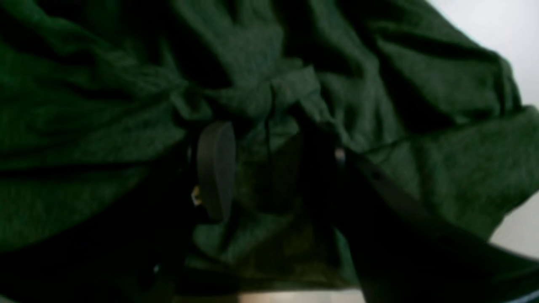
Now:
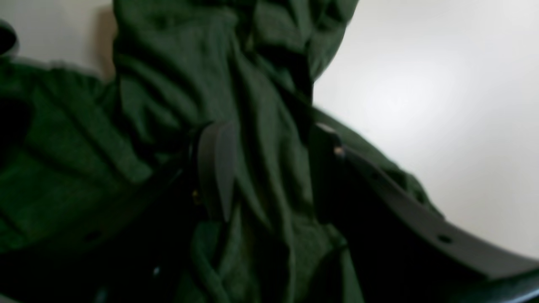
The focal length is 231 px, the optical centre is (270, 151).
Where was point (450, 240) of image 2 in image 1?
on the gripper
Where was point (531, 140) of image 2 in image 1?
out of view
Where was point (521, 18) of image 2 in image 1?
out of view
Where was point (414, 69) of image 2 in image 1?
out of view
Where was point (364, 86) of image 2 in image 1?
out of view
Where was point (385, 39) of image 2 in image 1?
out of view
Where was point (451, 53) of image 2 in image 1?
out of view
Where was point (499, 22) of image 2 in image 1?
out of view
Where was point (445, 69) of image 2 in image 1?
out of view
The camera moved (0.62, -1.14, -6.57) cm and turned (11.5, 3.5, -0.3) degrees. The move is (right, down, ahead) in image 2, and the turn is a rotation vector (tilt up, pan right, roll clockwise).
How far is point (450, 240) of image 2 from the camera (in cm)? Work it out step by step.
Same point in image 1: it moves with the camera, so can't triangulate
Depth by eye ≈ 5.0 cm
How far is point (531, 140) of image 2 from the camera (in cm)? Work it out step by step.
Same point in image 1: out of view, so can't triangulate
Depth by eye ≈ 22.7 cm
